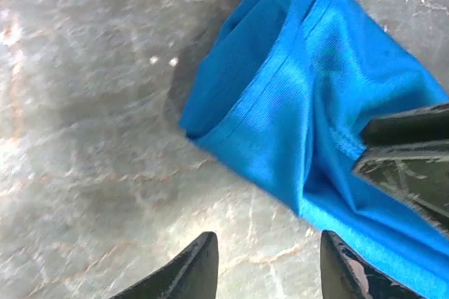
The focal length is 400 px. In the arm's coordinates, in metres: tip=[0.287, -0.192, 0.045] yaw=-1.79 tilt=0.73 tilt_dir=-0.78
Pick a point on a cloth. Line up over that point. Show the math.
Cloth: pixel (305, 71)
Going straight down, the gripper lands at: (232, 211)
Gap right in the image ≈ 0.015 m
Gap up in the image ≈ 0.061 m
Image right, in the arm's axes = (cos(yaw), sin(yaw)) = (cos(-1.79), sin(-1.79)) = (-0.217, -0.976)
Image up, in the arm's axes = (-sin(yaw), cos(yaw)) = (0.976, -0.217)
Move = gap right · image right + gap up · image up = 0.015 · (-0.217, -0.976) + 0.061 · (0.976, -0.217) = (0.056, -0.028) m
New position = tip + move = (0.287, -0.192) + (0.056, -0.028) = (0.343, -0.220) m
Length of the move = √(0.056² + (-0.028)²) = 0.063 m
Lined up to begin with (within 0.02 m)? 0.063 ≥ 0.02, so no
